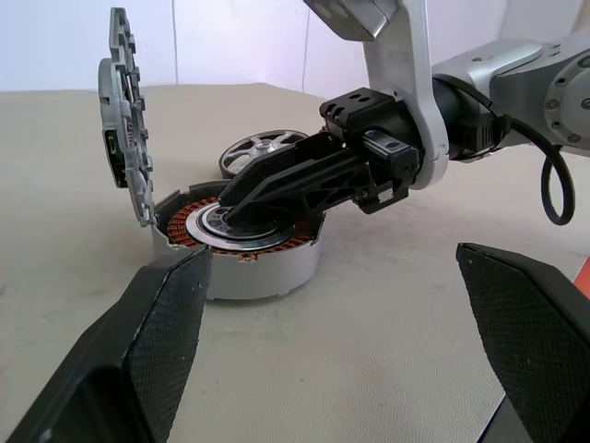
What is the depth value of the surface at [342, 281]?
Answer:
8.4 in
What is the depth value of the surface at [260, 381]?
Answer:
5.8 in
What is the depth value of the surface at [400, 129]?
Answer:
7.0 in
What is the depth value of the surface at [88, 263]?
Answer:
8.1 in
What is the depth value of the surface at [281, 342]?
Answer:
6.6 in
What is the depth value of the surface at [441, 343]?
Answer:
6.9 in
